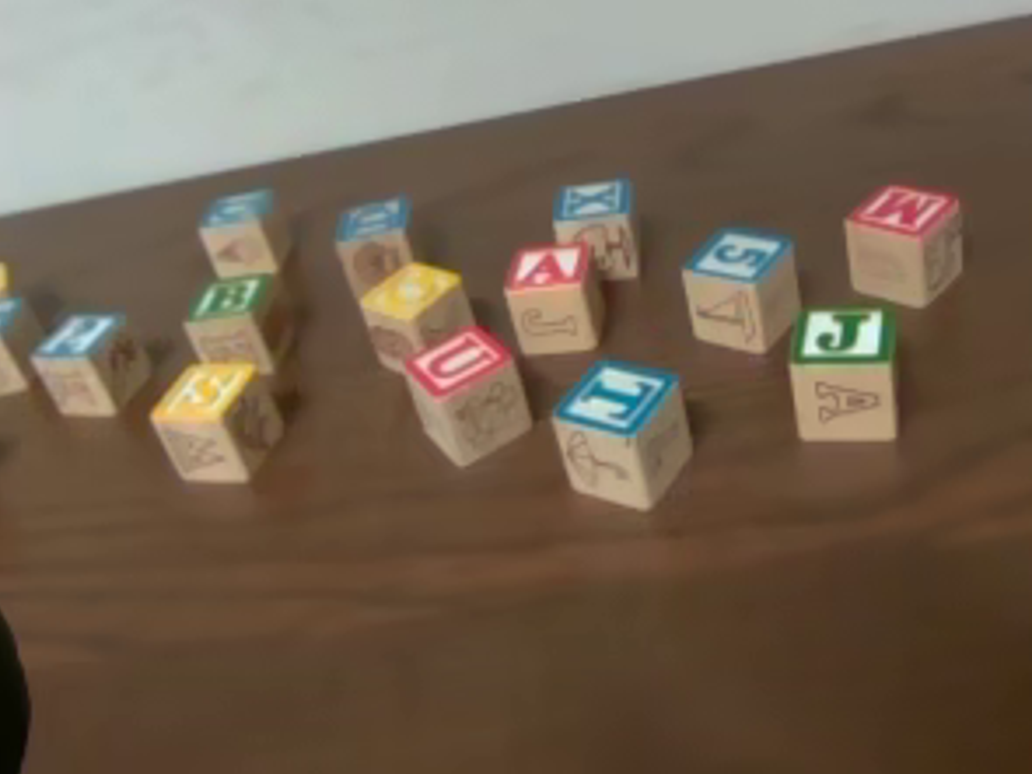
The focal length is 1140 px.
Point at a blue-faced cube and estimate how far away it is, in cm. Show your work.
Location: (85, 358)
Edges: (55, 329), (127, 401)
Size in pixels = sqrt((127 - 55)^2 + (401 - 329)^2) = 102 px
Real size: about 4.2 cm
Depth = focal length * real size / size in pixels = 1140 * 4.2 / 102 = 46.9 cm
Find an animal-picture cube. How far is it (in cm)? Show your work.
Location: (739, 278)
Edges: (739, 229), (739, 348)
Size in pixels = 348 - 229 = 119 px
Real size: about 4.2 cm
Depth = focal length * real size / size in pixels = 1140 * 4.2 / 119 = 40.2 cm
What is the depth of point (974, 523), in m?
0.315
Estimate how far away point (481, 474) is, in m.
0.378
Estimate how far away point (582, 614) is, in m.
0.318
